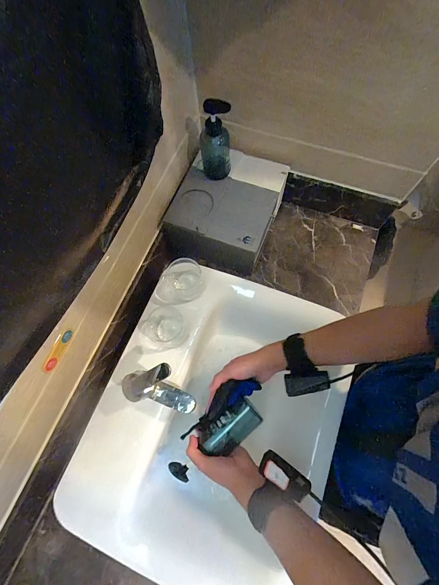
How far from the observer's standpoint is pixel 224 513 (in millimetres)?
531

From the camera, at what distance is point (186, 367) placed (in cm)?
57.5

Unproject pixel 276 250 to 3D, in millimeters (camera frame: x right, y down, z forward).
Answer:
(148, -111, 744)

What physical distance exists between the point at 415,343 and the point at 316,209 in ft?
1.58

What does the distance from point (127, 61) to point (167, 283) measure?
0.38 metres

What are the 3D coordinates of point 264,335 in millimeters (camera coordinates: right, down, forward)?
(101, 98, 645)

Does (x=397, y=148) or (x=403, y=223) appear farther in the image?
(x=403, y=223)

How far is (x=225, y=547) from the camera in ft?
1.64

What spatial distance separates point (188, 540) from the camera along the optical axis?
500 mm

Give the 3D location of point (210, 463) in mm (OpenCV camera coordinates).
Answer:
(-14, 274, 456)

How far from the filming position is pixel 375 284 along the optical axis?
4.193 feet

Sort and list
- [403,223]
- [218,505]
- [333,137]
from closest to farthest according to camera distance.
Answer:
[218,505] → [333,137] → [403,223]

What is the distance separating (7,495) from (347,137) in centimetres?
93.5

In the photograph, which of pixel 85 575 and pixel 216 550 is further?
pixel 85 575

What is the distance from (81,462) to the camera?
51.7cm

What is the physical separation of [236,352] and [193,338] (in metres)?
0.12

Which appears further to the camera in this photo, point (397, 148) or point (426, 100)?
point (397, 148)

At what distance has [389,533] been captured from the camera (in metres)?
0.34

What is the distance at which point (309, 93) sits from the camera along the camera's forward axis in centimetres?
50.1

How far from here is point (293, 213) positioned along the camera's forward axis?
0.78m

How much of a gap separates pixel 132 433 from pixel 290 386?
0.32 metres

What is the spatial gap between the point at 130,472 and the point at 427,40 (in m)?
0.79

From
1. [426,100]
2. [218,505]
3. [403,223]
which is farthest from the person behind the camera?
[403,223]
